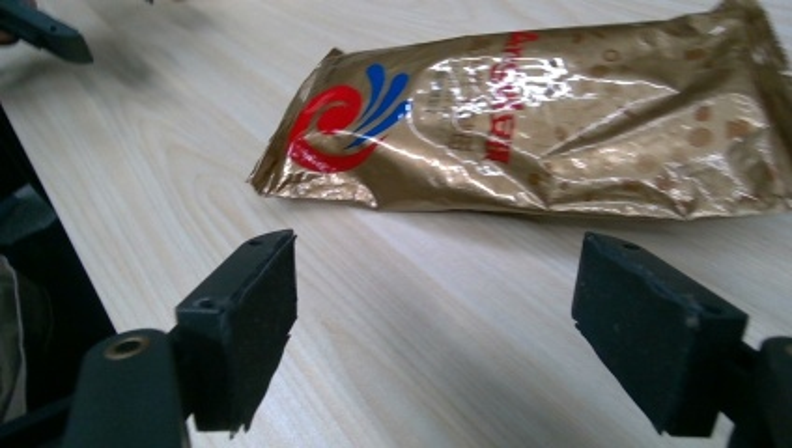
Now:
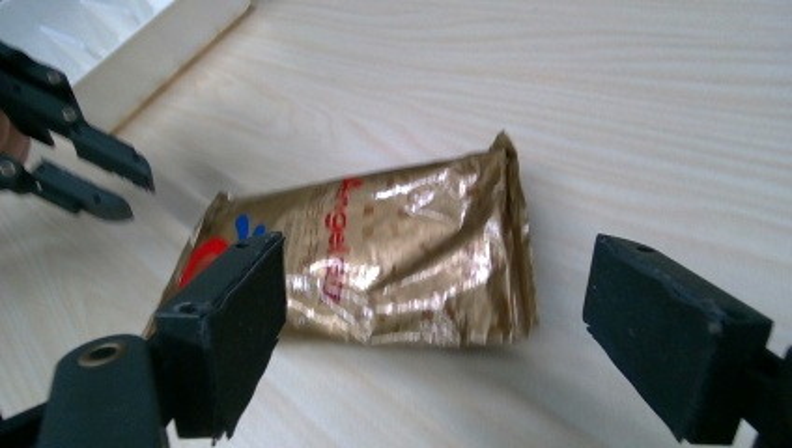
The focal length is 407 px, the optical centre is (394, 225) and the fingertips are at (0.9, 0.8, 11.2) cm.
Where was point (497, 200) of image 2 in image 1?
[737, 63]
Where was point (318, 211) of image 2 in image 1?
[480, 63]
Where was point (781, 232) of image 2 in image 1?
out of view
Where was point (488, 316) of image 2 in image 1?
[733, 185]
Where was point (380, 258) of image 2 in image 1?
[563, 119]
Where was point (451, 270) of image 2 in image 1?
[669, 137]
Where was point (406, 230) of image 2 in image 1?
[601, 90]
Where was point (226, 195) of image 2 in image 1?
[343, 50]
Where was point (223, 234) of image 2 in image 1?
[351, 82]
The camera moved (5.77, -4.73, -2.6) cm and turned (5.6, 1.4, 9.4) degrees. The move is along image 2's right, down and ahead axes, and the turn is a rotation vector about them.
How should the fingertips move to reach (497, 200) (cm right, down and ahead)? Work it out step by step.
Same point in image 1: (737, 63)
Lens distortion: small
Corrected for the turn = (737, 63) rotated by (-5.6, -1.4, -9.4) degrees = (682, 61)
Disparity in x = 682 - 497 = 185 px
Pixels from centre = 682 - 394 = 288 px
Depth = (focal length × move right - pixels from centre × move ahead) / disparity = (407 × 5.77 - 288 × (-2.6)) / 185 = (2348.39 - (-748.8)) / 185 = 3097.19 / 185 = 16.7 cm
Right of the camera = (x - centre x) × depth / focal length = (497 - 394) × 16.7 / 407 = 4.2 cm
Down from the camera = (y - centre y) × depth / focal length = (200 - 225) × 16.7 / 407 = -1.0 cm
From the fingertips = (right, down, depth) - fingertips = (4.2, -1.0, 16.7) - (0.9, 0.8, 11.2) = (3.3, -1.8, 5.5) cm
If I closed now, would that point be between the fingertips? no
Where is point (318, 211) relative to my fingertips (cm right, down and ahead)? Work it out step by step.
Same point in image 1: (480, 63)
Lens distortion: small
Corrected for the turn = (480, 63) rotated by (-5.6, -1.4, -9.4) degrees = (444, 97)
Disparity in x = 444 - 318 = 126 px
Pixels from centre = 444 - 394 = 50 px
Depth = (focal length × move right - pixels from centre × move ahead) / disparity = (407 × 5.77 - 50 × (-2.6)) / 126 = (2348.39 - (-130)) / 126 = 2478.39 / 126 = 19.7 cm
Right of the camera = (x - centre x) × depth / focal length = (318 - 394) × 19.7 / 407 = -3.7 cm
Down from the camera = (y - centre y) × depth / focal length = (211 - 225) × 19.7 / 407 = -0.7 cm
From the fingertips = (right, down, depth) - fingertips = (-3.7, -0.7, 19.7) - (0.9, 0.8, 11.2) = (-4.6, -1.5, 8.5) cm
If I closed now, would that point be between the fingertips? no
